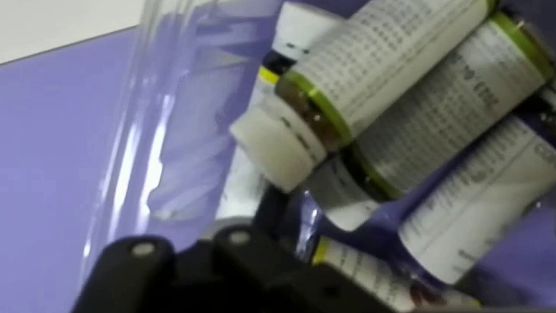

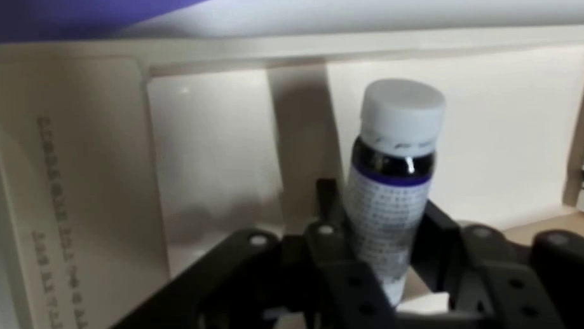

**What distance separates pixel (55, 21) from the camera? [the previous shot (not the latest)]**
Approx. 183mm

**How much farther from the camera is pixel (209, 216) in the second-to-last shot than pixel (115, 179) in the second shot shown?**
79mm

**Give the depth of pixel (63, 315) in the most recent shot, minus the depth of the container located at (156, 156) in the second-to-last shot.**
-75mm

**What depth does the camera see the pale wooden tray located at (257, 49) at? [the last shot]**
Approx. 129mm

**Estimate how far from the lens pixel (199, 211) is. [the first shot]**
Approx. 195mm

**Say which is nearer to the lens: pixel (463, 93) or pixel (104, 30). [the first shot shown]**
Pixel (463, 93)

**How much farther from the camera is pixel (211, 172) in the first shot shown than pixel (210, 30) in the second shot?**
41mm

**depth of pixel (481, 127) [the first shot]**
Approx. 142mm

